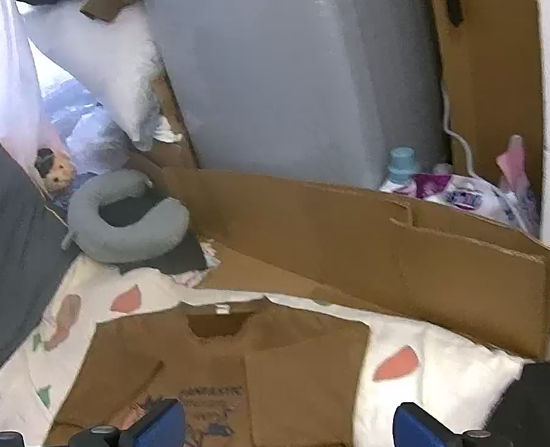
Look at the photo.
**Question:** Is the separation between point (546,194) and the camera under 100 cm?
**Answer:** Yes.

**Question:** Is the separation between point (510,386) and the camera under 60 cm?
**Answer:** Yes.

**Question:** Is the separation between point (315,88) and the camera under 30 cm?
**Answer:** No.

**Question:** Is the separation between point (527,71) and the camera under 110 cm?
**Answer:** Yes.

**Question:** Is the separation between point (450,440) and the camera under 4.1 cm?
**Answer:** No.

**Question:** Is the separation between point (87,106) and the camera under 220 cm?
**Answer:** Yes.

